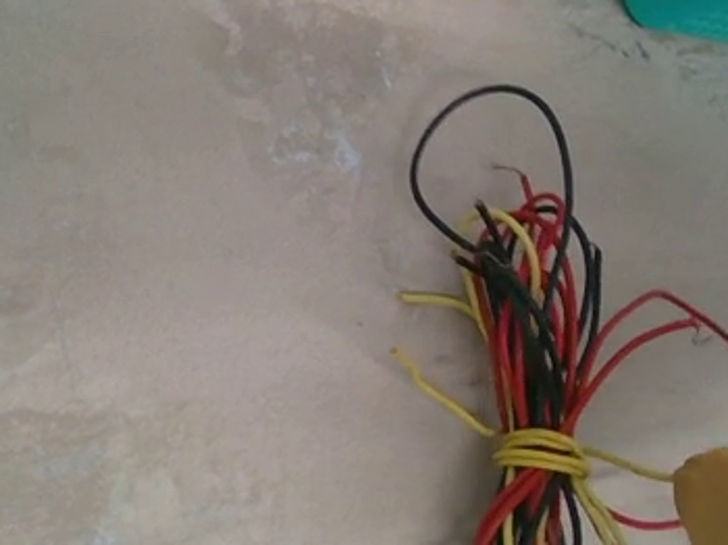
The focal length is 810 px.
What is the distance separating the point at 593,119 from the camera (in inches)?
16.06

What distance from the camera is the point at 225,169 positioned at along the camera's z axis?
0.950 ft

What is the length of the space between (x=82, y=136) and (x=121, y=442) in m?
0.10

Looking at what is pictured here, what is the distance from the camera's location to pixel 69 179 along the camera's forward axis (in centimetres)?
25.7

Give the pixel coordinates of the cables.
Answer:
[539, 408]

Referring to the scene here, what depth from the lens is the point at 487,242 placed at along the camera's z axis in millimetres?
318

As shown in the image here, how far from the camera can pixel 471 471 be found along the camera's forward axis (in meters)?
0.32

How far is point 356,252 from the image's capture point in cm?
31.3

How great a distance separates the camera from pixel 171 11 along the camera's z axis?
291 mm

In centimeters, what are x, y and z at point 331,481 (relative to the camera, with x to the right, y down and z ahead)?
(-1.1, 7.1, 28.7)

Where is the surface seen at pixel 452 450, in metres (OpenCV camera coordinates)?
(0.033, 0.067, 0.317)

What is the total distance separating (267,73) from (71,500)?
166 mm

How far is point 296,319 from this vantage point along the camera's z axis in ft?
0.96

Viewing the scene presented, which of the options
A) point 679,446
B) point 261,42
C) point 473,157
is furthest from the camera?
point 679,446

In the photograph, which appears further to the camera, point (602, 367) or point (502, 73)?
point (502, 73)

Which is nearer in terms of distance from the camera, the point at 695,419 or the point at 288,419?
the point at 288,419

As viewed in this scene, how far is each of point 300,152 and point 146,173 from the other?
0.207 ft

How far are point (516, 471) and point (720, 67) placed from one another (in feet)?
1.01
